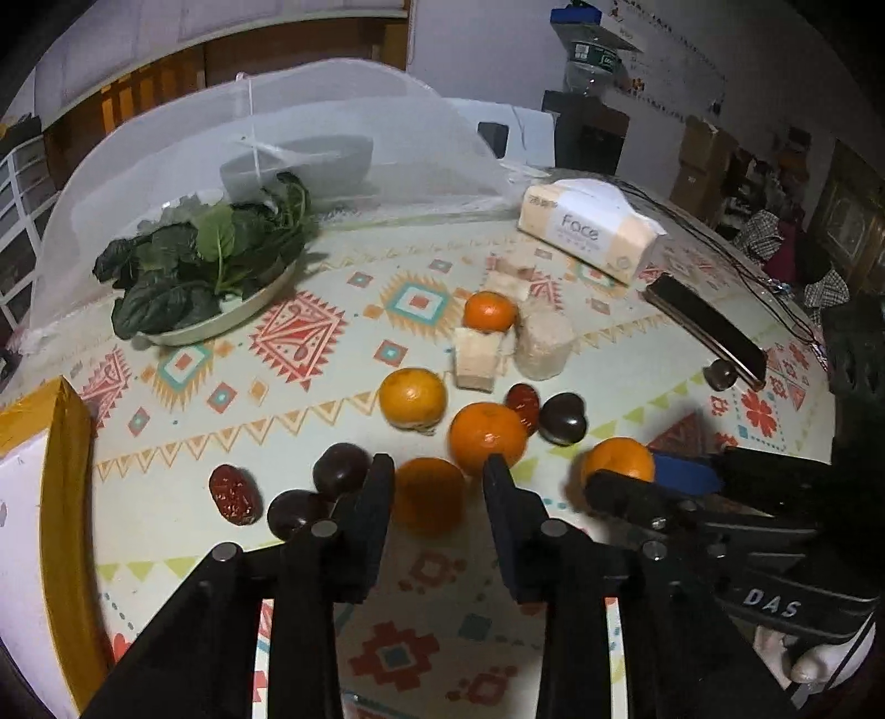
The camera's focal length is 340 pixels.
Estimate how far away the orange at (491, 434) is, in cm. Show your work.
Physical size ≈ 3.5 cm
Opposite edges: (450, 449), (522, 424)
Apparent size = sqrt((522 - 450)^2 + (449 - 424)^2) = 76 px
Distance = focal length * physical size / apparent size = 340 * 3.5 / 76 = 15.7 cm
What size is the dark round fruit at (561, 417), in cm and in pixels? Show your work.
Physical size ≈ 2.8 cm
Opposite edges: (558, 394), (565, 446)
Apparent size = sqrt((565 - 558)^2 + (446 - 394)^2) = 52 px
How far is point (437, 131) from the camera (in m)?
0.317
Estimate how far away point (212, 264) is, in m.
0.203
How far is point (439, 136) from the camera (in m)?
0.320
